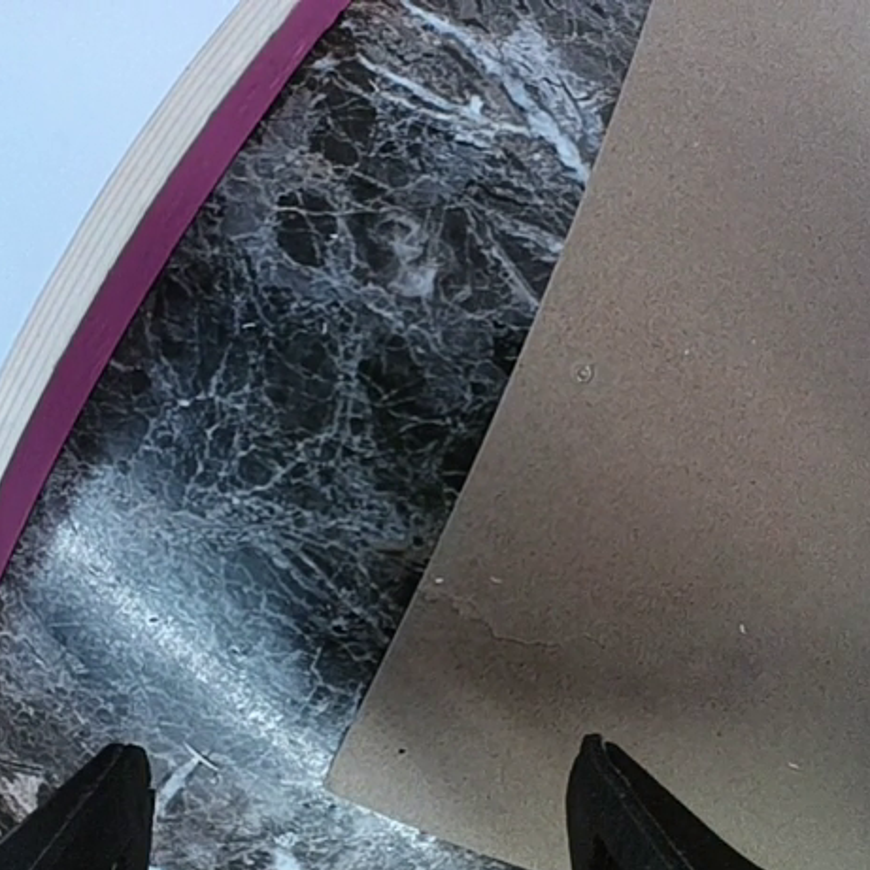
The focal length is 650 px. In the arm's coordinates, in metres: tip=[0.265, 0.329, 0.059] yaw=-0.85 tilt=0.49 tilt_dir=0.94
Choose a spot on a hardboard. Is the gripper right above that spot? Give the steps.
Hardboard: pixel (704, 561)
Spot straight below the gripper: (383, 695)
Gap right in the image ≈ 0.072 m
Gap up in the image ≈ 0.029 m
Image right, in the arm's axes = (cos(yaw), sin(yaw)) = (cos(-0.85), sin(-0.85)) = (0.660, -0.751)
Image up, in the arm's axes = (-sin(yaw), cos(yaw)) = (0.751, 0.660)
Move = gap right * image right + gap up * image up = 0.072 * (0.660, -0.751) + 0.029 * (0.751, 0.660) = (0.069, -0.035) m
New position = tip + move = (0.265, 0.329) + (0.069, -0.035) = (0.334, 0.294) m
Length of the move = sqrt(0.069^2 + (-0.035)^2) = 0.077 m
Lined up (within 0.02 m)? 0.077 >= 0.02, so no
